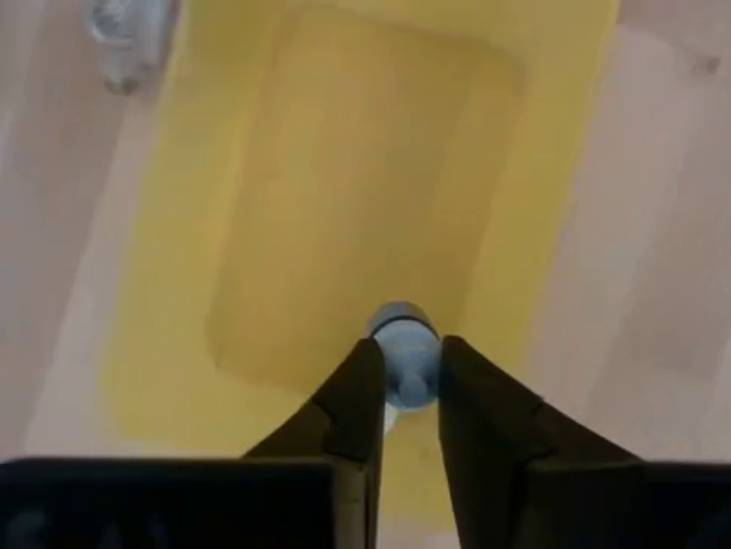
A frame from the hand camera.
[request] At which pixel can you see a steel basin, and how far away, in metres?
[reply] not visible
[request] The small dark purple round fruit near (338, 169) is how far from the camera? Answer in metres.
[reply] not visible
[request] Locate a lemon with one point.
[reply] not in this picture
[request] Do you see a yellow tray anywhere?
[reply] yes
